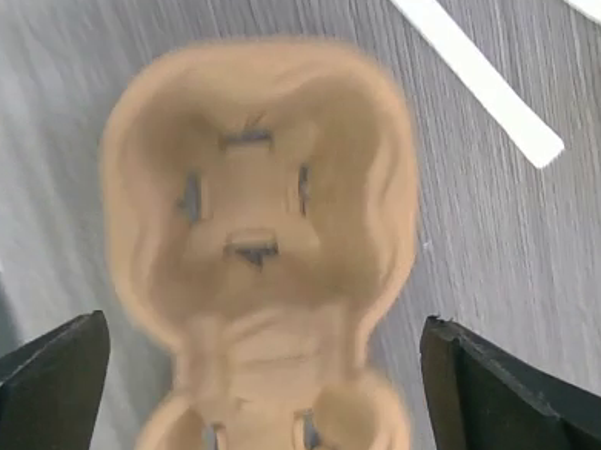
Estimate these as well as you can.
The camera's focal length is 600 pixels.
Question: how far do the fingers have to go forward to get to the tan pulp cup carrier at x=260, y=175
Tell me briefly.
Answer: Still 80 mm.

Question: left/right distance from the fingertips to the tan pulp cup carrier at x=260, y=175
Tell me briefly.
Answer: 4 mm to the left.

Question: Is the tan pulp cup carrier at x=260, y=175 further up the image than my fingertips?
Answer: Yes.

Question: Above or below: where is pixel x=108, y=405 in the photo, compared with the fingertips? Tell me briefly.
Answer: Pixel x=108, y=405 appears below the fingertips in the photo.

